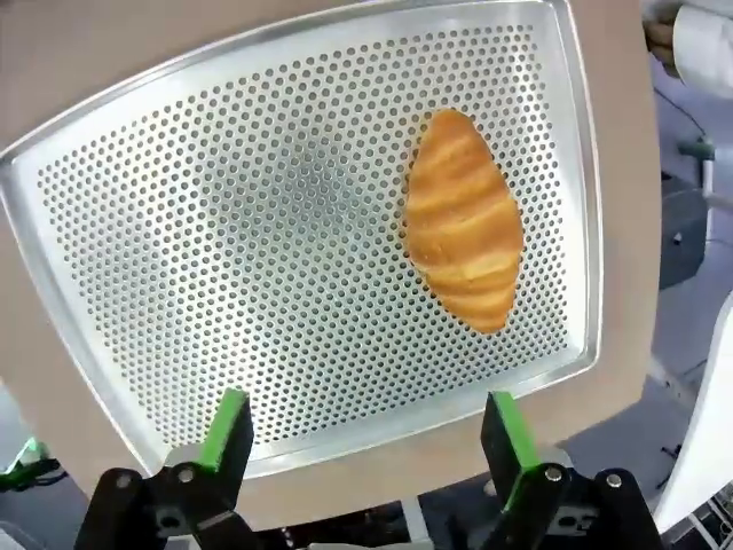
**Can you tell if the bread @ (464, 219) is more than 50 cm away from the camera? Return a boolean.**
False

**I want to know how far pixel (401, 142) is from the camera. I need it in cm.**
About 24.5 cm.

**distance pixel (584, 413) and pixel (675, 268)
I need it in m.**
~0.821 m

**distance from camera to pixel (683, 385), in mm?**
599 mm, roughly.

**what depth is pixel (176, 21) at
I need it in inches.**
Close to 7.7 in.

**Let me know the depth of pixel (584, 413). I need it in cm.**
About 37.0 cm from the camera.

